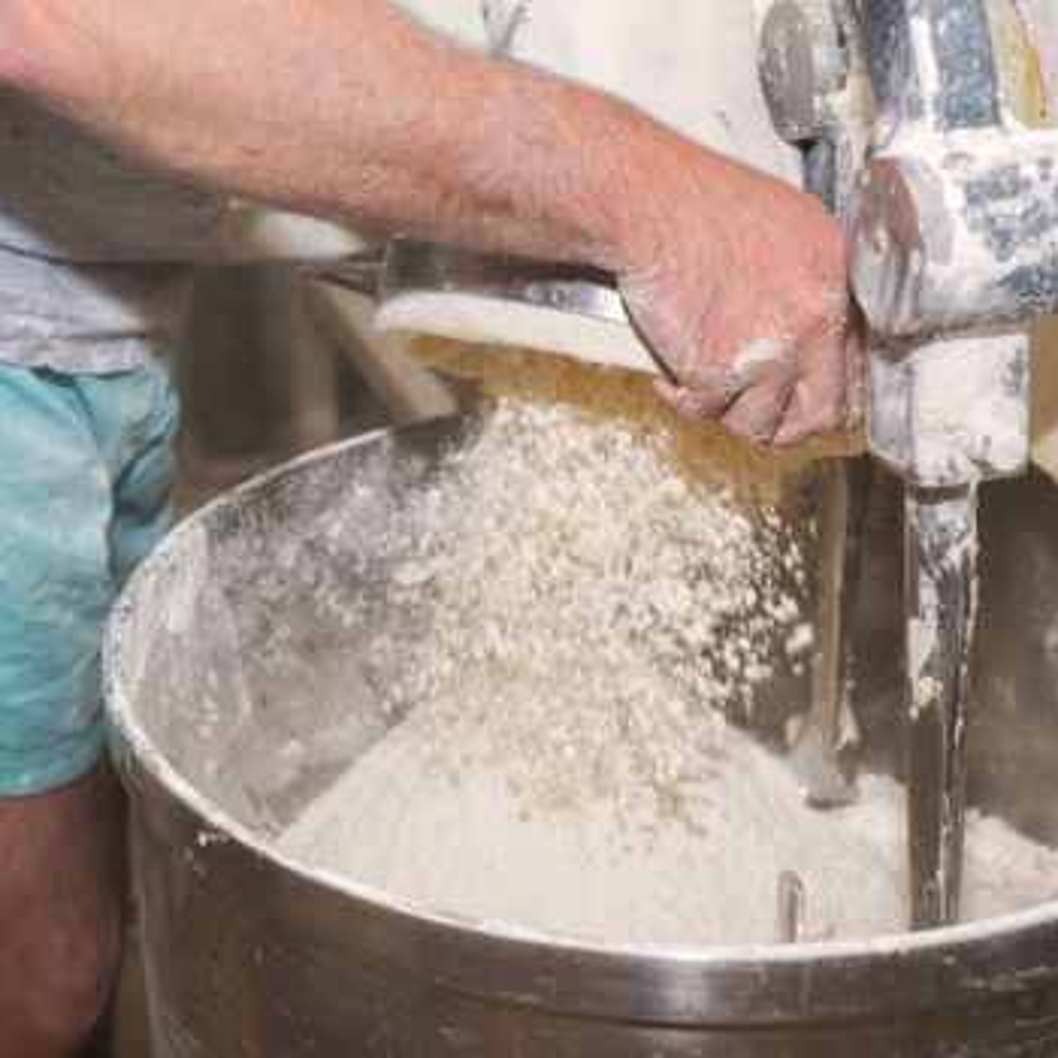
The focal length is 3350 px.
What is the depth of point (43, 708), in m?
2.150
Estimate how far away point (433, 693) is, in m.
2.151
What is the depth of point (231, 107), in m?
1.663
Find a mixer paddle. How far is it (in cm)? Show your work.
Pixel: (938, 693)
Endpoints: (932, 926), (944, 488)
Size in the image = √((944 - 932)² + (926 - 488)²) = 438 px
True size ≈ 23.0 cm
Depth = focal length · true size / size in the image = 3350 · 23.0 / 438 = 175.9 cm
